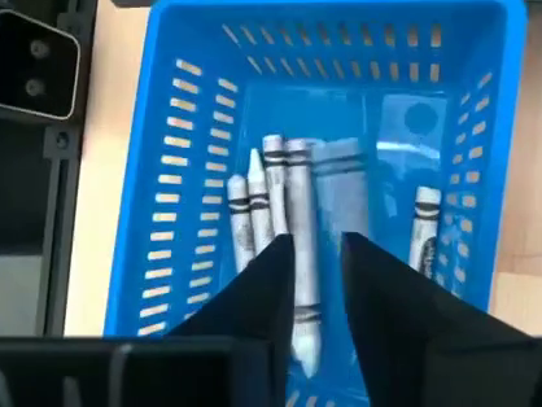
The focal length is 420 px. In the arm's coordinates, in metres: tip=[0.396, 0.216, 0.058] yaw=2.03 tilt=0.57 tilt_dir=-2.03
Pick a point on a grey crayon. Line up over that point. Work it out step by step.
Grey crayon: pixel (305, 280)
Spot straight below the gripper: (366, 235)
Offset right in the image ≈ -0.022 m
Offset up in the image ≈ -0.018 m
Image right, in the arm's axes = (cos(yaw), sin(yaw)) = (cos(2.03), sin(2.03)) = (-0.443, 0.896)
Image up, in the arm's axes = (-sin(yaw), cos(yaw)) = (-0.896, -0.443)
Move = offset right * image right + offset up * image up = -0.022 * (-0.443, 0.896) + (-0.018) * (-0.896, -0.443) = (0.026, -0.012) m
Target = tip + move = (0.396, 0.216) + (0.026, -0.012) = (0.422, 0.204) m
Distance to move = sqrt(0.026^2 + (-0.012)^2) = 0.029 m
Already lined up (within 0.02 m)? 0.029 >= 0.02, so no
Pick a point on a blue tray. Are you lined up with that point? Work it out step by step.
Blue tray: pixel (182, 135)
Spot straight below the gripper: (366, 235)
Offset right in the image ≈ -0.060 m
Offset up in the image ≈ 0.036 m
Image right, in the arm's axes = (cos(yaw), sin(yaw)) = (cos(2.03), sin(2.03)) = (-0.443, 0.896)
Image up, in the arm's axes = (-sin(yaw), cos(yaw)) = (-0.896, -0.443)
Move = offset right * image right + offset up * image up = -0.060 * (-0.443, 0.896) + 0.036 * (-0.896, -0.443) = (-0.006, -0.070) m
Target = tip + move = (0.396, 0.216) + (-0.006, -0.070) = (0.390, 0.146) m
Distance to move = sqrt((-0.006)^2 + (-0.070)^2) = 0.070 m
Lined up (within 0.02 m)? 0.070 >= 0.02, so no
